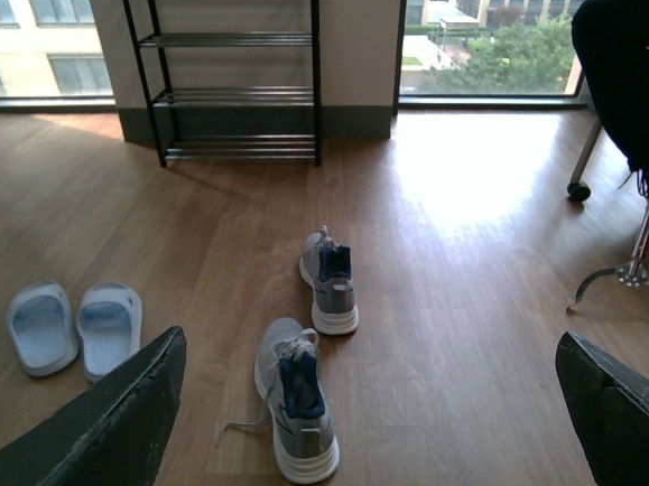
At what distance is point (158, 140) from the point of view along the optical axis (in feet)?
4.72

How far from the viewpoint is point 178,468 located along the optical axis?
62.2 centimetres

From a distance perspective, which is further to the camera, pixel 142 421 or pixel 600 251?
pixel 600 251

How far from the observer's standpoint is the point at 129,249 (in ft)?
3.46

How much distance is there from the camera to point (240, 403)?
27.76 inches

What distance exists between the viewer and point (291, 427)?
560 mm

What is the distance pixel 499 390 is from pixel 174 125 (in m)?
1.31

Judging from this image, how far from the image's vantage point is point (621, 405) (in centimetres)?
7.7

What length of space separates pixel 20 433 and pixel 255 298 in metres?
0.43

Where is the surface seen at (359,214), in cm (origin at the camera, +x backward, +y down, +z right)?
(-118.0, -7.5, 9.2)

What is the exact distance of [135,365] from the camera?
84 millimetres

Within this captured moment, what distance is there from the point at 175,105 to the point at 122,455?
1.54 metres

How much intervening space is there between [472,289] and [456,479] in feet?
1.36

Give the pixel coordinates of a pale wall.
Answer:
(358, 36)

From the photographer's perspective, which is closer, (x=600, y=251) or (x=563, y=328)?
(x=563, y=328)

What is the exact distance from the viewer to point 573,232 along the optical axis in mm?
1113

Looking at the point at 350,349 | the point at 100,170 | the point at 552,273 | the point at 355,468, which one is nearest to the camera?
the point at 355,468

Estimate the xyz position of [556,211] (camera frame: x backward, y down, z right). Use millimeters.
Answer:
(-1199, -87, 635)
